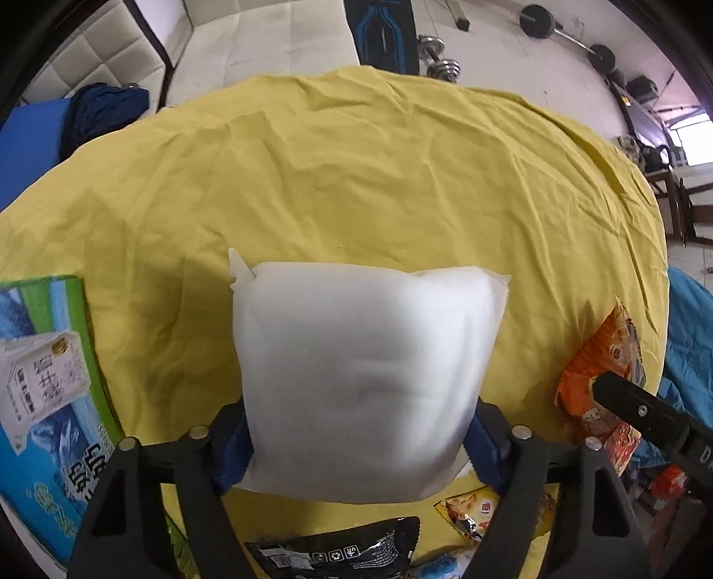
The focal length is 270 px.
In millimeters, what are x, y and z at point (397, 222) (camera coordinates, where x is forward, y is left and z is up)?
(100, -15, 30)

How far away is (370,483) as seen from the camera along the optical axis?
0.08 meters

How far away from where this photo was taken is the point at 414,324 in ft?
0.23

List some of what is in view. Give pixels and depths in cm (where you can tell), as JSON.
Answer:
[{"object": "yellow cloth", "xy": [357, 169], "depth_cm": 9.5}, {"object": "black packet", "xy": [339, 552]}, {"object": "panda bag", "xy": [602, 356]}, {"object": "white pillow pack", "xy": [366, 374], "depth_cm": 7.3}]

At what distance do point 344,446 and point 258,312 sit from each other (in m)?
0.05

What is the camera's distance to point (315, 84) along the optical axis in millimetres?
91

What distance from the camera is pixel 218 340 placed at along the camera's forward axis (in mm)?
100

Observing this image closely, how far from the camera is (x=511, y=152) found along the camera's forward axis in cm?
10.2

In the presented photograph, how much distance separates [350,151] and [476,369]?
0.297 feet

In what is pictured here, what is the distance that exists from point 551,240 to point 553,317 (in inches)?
1.53

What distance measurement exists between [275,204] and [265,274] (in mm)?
31

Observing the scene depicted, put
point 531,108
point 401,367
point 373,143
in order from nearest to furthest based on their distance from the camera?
point 401,367
point 373,143
point 531,108

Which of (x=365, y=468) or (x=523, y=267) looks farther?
(x=523, y=267)

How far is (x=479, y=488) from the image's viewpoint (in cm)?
12.6

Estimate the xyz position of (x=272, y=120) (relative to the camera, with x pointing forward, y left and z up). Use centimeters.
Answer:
(8.8, 3.5, 7.3)

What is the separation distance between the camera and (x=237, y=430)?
0.246ft

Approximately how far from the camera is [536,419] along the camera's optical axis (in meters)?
0.12

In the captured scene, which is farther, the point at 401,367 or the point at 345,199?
the point at 345,199
